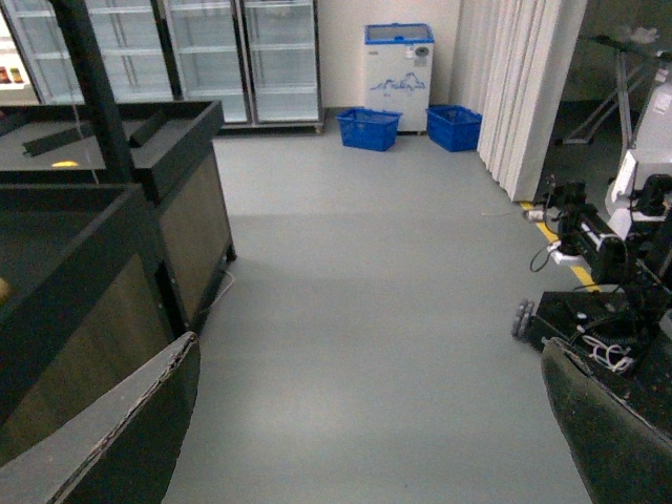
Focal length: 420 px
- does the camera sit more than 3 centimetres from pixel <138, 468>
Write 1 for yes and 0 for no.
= 1
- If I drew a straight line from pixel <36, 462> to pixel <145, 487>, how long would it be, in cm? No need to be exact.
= 2
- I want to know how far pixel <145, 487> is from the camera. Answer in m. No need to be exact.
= 0.08
